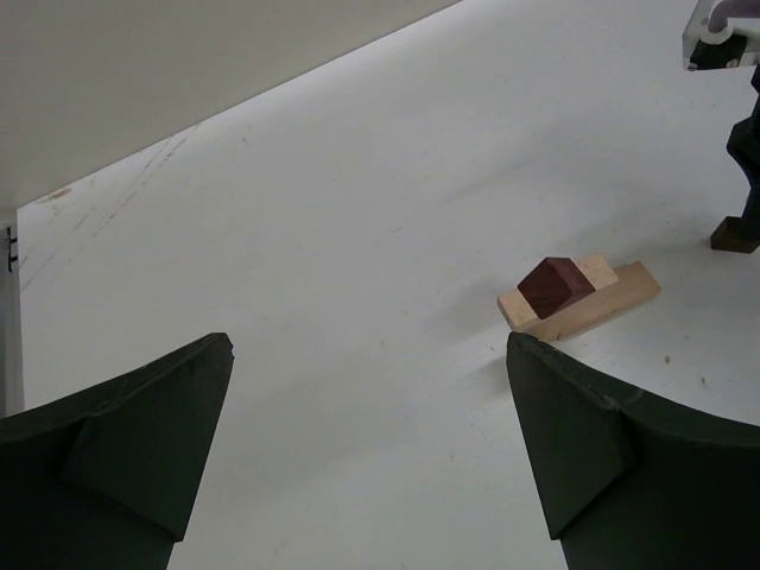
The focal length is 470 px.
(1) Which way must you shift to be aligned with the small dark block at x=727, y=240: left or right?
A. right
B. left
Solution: A. right
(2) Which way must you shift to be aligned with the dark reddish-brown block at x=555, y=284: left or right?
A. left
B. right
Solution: B. right
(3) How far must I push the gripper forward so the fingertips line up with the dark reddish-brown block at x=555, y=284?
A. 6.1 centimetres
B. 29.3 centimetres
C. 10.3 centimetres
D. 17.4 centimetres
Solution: C. 10.3 centimetres
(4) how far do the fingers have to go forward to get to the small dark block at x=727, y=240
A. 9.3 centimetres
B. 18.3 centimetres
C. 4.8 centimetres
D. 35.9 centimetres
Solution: B. 18.3 centimetres
